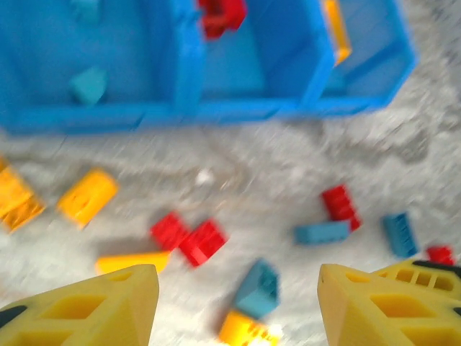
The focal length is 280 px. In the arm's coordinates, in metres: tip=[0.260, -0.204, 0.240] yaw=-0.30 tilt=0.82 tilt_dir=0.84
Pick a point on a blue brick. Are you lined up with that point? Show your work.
Blue brick: at (258, 287)
Spot straight below the gripper: (149, 263)
Offset right in the picture ≈ 0.107 m
Offset up in the picture ≈ -0.024 m
Picture right, in the arm's axes = (cos(yaw), sin(yaw)) = (cos(-0.30), sin(-0.30)) = (0.955, -0.296)
Picture up, in the arm's axes = (-sin(yaw), cos(yaw)) = (0.296, 0.955)
Move = offset right × picture right + offset up × picture up = 0.107 × (0.955, -0.296) + (-0.024) × (0.296, 0.955) = (0.095, -0.055) m
Target = tip + move = (0.260, -0.204) + (0.095, -0.055) = (0.355, -0.259) m
Distance to move = √(0.095² + (-0.055)²) = 0.110 m
Lined up (within 0.02 m)? 0.110 ≥ 0.02, so no
